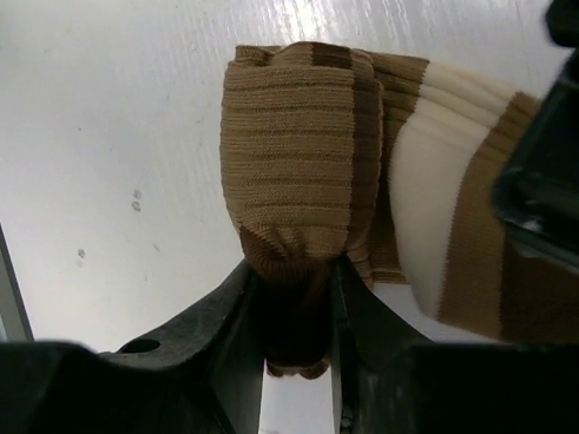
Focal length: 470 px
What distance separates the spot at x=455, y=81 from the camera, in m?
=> 0.123 m
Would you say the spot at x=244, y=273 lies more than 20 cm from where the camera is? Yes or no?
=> no
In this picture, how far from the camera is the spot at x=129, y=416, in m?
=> 0.032 m
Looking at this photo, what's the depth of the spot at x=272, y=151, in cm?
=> 11.9 cm
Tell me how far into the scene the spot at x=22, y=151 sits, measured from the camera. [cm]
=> 22.1 cm
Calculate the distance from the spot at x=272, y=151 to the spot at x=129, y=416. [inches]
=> 3.6 in
